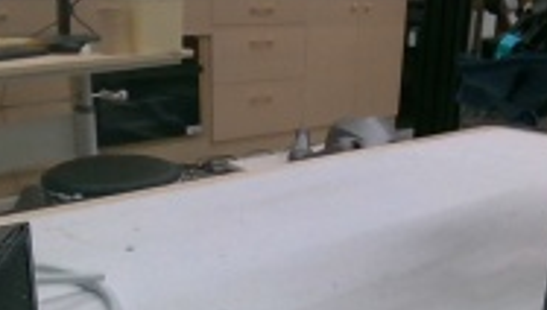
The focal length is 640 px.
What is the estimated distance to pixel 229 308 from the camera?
303 mm

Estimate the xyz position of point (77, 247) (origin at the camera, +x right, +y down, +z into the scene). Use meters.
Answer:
(-0.120, 0.056, 0.378)

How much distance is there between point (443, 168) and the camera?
1.865 ft

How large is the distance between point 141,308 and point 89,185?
1023 millimetres

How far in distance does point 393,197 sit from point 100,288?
0.248 m

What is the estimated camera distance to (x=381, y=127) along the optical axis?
2683mm

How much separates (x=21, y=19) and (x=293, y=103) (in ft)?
4.761

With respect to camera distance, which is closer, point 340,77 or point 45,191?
point 45,191

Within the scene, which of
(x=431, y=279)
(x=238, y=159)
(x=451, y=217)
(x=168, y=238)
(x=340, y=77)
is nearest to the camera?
(x=431, y=279)

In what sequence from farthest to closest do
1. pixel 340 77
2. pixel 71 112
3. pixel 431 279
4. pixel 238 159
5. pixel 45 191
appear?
1. pixel 340 77
2. pixel 238 159
3. pixel 71 112
4. pixel 45 191
5. pixel 431 279

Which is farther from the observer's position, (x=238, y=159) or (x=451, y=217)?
(x=238, y=159)

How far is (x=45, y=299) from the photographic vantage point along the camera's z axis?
12.05 inches

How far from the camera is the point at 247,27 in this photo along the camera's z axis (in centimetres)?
312.6

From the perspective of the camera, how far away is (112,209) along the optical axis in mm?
448

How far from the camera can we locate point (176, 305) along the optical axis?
0.306m

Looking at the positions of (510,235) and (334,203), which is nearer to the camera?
(510,235)

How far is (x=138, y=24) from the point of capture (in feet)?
5.563

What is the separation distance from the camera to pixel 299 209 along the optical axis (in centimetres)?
45.6

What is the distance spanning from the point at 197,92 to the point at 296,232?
8.921ft

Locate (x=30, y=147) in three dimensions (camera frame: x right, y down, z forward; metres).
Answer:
(-0.751, -0.023, 1.928)

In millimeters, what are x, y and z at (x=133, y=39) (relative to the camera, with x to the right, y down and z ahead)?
(-372, -302, 1693)

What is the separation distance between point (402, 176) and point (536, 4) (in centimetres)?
20.2

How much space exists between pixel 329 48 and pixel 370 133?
3.140 feet
